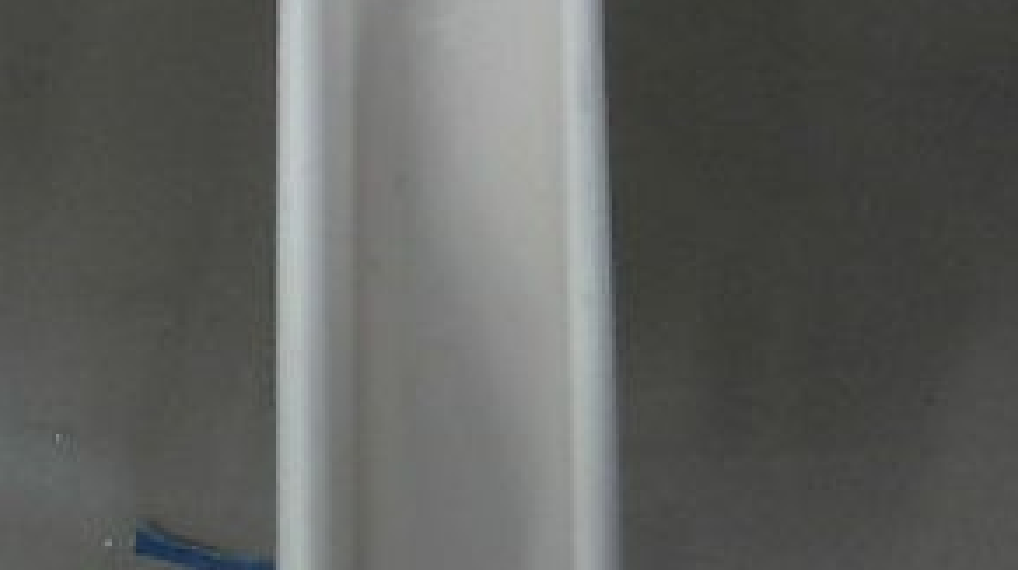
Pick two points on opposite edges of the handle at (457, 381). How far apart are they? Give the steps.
True size ~ 3.0 cm
Edges: (281, 383), (610, 381)
Size in pixels = sqrt((610 - 281)**2 + (383 - 381)**2) = 329 px
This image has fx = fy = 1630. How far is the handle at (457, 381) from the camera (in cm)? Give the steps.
Distance from the camera = focal length * true size / size in pixels = 1630 * 3.0 / 329 = 14.9 cm
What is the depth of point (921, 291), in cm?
23.9
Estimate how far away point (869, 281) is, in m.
0.239
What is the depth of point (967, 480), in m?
0.238
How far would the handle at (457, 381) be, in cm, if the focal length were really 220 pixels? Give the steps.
Distance from the camera = focal length * true size / size in pixels = 220 * 3.0 / 329 = 2.0 cm
